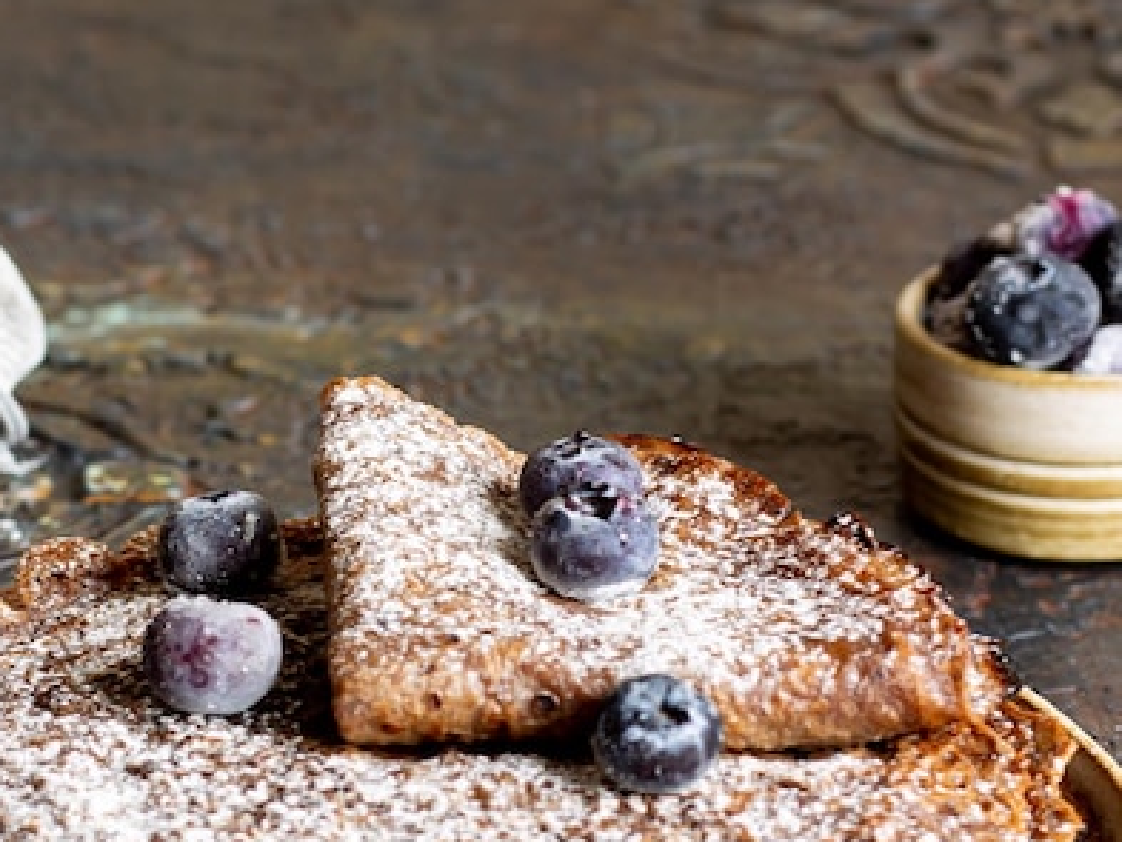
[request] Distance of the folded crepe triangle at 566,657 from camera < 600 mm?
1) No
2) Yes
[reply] 2
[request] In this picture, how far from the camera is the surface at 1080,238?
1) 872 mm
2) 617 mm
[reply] 2
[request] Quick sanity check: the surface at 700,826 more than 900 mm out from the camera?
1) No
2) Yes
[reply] 1
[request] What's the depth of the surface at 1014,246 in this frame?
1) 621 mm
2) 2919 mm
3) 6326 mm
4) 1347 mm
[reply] 1
